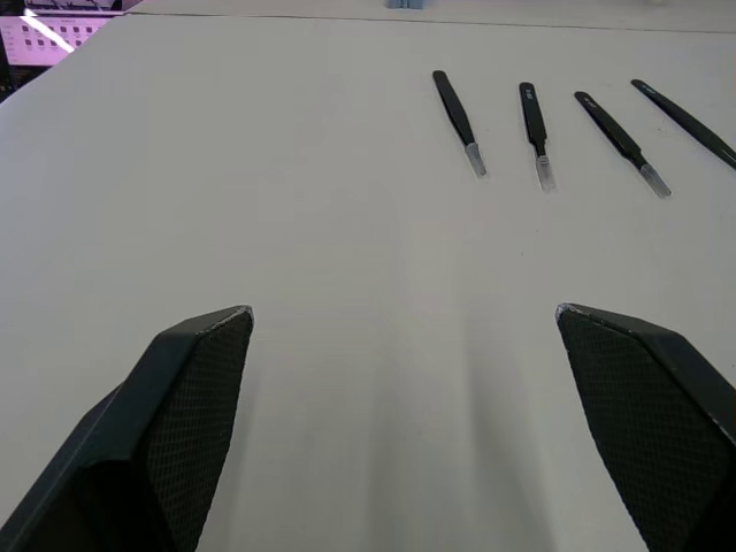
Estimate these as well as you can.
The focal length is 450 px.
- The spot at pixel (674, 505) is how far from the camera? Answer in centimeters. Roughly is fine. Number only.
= 7
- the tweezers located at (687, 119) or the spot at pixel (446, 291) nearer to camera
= spot at pixel (446, 291)
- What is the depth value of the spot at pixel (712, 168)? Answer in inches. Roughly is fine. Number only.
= 9
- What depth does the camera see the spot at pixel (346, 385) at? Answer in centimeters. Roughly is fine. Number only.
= 14
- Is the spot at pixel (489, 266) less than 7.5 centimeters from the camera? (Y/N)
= N
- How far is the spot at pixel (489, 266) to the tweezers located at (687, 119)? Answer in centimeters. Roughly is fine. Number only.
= 17
